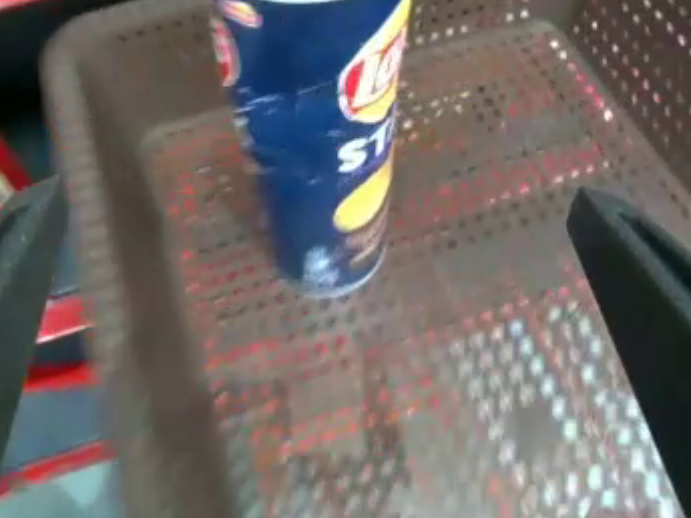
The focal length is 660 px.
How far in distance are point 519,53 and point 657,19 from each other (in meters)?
0.088

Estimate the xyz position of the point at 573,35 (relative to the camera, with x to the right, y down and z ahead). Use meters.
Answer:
(0.155, -0.155, 0.462)

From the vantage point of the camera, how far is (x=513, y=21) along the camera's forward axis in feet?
1.503

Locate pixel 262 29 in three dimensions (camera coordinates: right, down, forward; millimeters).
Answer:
(-26, -69, 192)

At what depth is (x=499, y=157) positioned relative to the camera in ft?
1.405

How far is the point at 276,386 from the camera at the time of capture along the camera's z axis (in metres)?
0.362

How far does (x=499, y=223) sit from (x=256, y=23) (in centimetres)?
25.3

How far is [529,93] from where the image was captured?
0.447m

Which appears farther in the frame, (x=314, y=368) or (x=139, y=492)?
(x=314, y=368)

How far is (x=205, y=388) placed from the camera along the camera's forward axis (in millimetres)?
358

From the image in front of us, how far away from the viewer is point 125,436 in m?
0.259

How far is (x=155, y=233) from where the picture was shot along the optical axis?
1.236ft

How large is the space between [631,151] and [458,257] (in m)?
0.135

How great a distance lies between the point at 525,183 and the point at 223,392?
0.224 m

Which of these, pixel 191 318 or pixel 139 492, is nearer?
pixel 139 492

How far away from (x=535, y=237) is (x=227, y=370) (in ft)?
0.649

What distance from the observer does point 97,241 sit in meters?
0.296

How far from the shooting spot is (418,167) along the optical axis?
0.425 metres

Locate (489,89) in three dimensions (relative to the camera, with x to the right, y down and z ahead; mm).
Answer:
(95, -115, 448)

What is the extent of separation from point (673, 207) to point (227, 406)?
289 mm

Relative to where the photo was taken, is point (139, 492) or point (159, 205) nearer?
point (139, 492)
